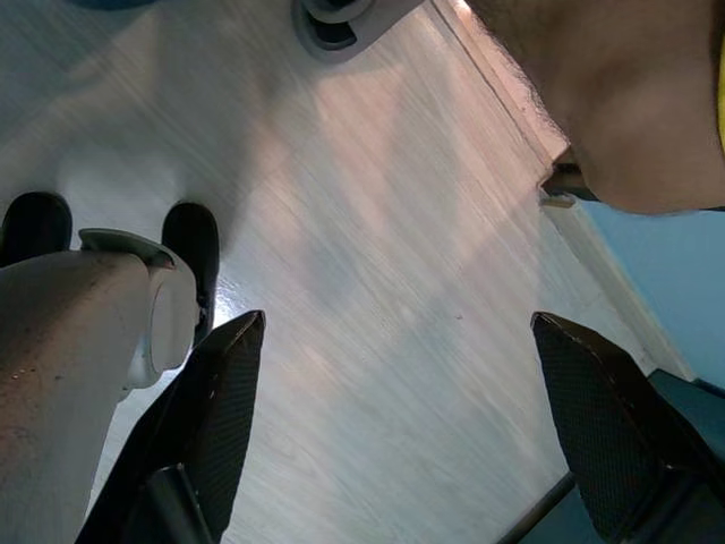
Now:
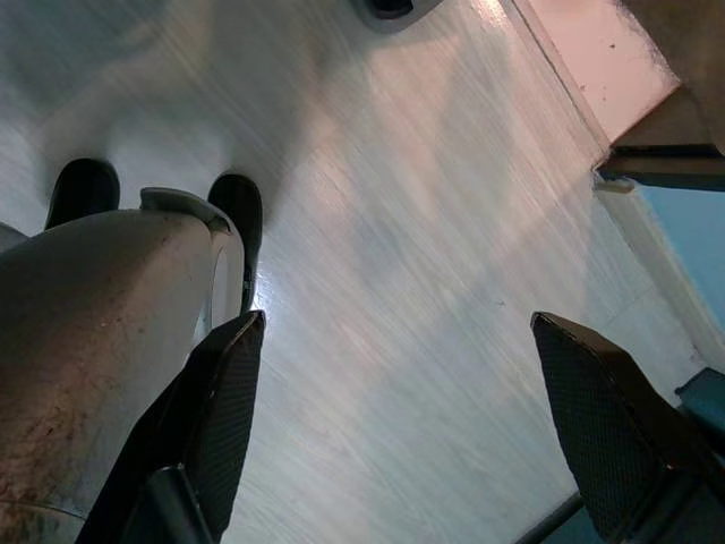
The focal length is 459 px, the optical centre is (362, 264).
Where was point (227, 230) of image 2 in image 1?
[170, 264]
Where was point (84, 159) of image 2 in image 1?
[34, 193]
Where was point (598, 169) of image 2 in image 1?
[543, 185]
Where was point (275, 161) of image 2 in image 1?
[229, 189]
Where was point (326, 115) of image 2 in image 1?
[278, 142]
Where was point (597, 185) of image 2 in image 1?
[542, 200]
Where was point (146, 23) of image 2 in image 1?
[94, 58]
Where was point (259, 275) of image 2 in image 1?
[218, 301]
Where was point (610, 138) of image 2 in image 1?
[551, 156]
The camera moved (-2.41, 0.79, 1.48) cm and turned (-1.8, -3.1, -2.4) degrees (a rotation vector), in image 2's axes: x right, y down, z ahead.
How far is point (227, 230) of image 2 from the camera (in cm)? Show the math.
Match in image 1: (170, 264)
Lens distortion: small
Corrected for the turn = (170, 264) rotated by (1.8, 3.1, 2.4) degrees = (199, 242)
Parallax in x = 199 − 227 = -28 px
Pixels from centre = 199 − 362 = -163 px
Depth = (focal length × move right − pixels from centre × move ahead) ÷ parallax = (459 × (-2.41) − (-163) × 1.48) ÷ (-28) = (-1106.19 − (-241.24)) ÷ (-28) = -864.95 ÷ (-28) = 30.9 cm
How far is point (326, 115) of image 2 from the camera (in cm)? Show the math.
Match in image 1: (278, 142)
Lens distortion: small
Corrected for the turn = (278, 142) rotated by (1.8, 3.1, 2.4) degrees = (308, 125)
Parallax in x = 308 − 326 = -18 px
Pixels from centre = 308 − 362 = -54 px
Depth = (focal length × move right − pixels from centre × move ahead) ÷ parallax = (459 × (-2.41) − (-54) × 1.48) ÷ (-18) = (-1106.19 − (-79.92)) ÷ (-18) = -1026.27 ÷ (-18) = 57.0 cm
